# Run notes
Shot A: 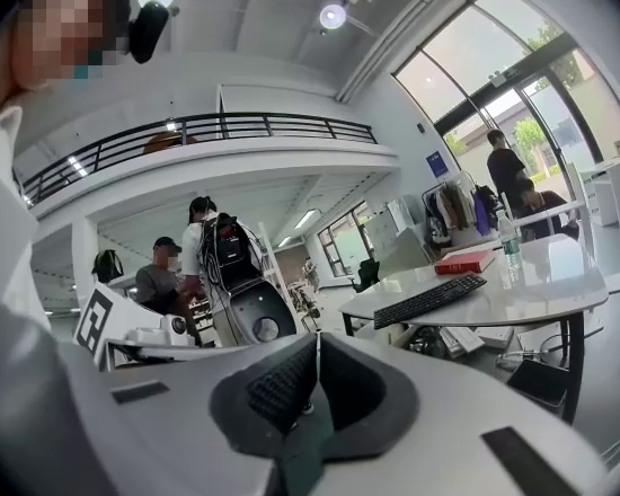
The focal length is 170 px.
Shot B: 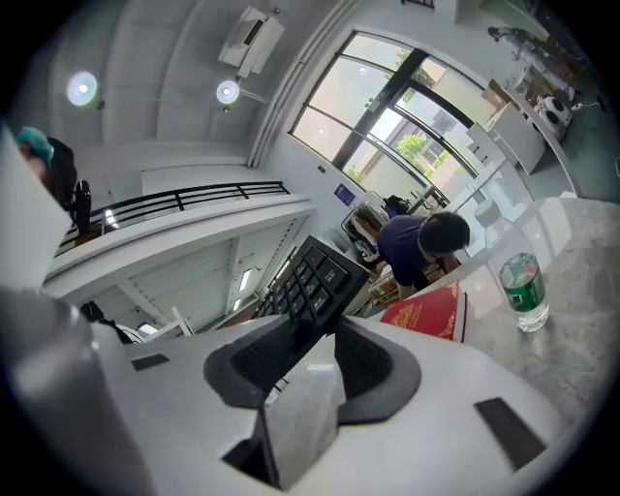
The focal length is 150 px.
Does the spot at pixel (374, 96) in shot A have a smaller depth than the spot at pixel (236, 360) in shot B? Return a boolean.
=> False
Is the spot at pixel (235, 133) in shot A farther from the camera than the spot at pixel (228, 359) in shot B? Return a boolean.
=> True
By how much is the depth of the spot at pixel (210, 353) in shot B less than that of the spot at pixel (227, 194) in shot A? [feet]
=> 9
